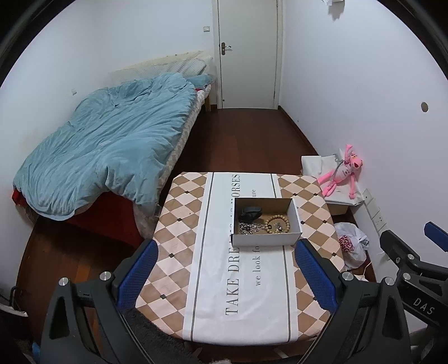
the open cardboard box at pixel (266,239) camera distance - 42 cm
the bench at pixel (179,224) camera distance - 50 cm
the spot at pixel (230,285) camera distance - 37 cm
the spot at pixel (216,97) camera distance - 227 cm
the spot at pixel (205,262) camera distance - 42 cm
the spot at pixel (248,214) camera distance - 48 cm
